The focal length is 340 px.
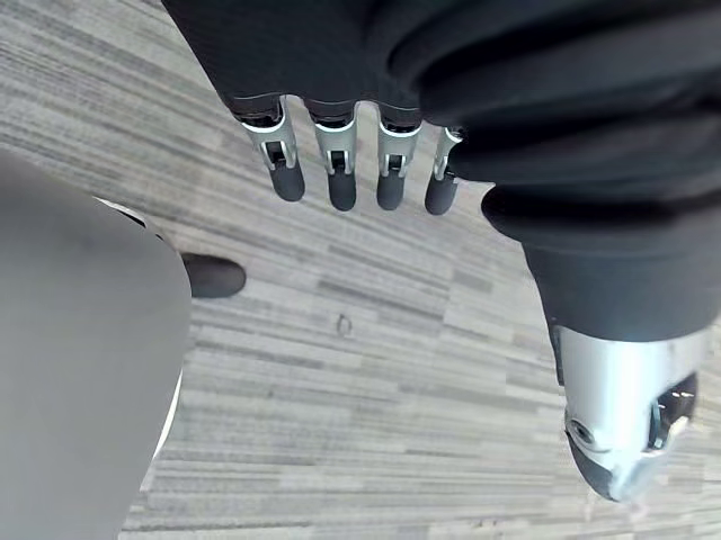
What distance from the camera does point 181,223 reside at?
51.1cm

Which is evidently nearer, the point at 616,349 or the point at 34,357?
the point at 616,349

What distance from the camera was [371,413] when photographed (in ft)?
2.131

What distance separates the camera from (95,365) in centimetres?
14.7

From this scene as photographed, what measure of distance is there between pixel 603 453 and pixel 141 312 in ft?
0.764

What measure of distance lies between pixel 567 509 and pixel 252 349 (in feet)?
3.019

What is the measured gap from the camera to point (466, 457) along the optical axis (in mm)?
747

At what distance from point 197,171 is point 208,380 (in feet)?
1.072

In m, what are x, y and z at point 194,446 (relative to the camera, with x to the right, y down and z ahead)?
(-0.274, 0.253, 0.519)

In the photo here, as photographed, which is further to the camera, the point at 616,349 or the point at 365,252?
the point at 365,252

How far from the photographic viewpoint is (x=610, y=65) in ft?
0.135

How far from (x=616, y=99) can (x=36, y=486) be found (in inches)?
8.38

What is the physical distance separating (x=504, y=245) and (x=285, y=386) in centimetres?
57.6

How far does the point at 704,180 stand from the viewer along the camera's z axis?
0.164 feet

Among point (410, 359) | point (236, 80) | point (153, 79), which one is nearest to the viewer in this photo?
point (236, 80)

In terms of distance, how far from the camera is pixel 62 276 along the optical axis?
5.42 inches

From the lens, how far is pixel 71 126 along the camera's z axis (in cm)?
45.4

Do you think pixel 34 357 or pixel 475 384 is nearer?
pixel 34 357

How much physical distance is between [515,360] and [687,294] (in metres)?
0.806

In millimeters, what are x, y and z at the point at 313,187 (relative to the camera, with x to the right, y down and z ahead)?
(-103, -169, 599)

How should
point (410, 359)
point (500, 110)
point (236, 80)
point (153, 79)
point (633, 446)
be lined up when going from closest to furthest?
1. point (500, 110)
2. point (236, 80)
3. point (633, 446)
4. point (153, 79)
5. point (410, 359)

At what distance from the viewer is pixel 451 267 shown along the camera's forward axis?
2.403ft

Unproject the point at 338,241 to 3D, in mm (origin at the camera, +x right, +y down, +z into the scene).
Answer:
(-61, -76, 620)
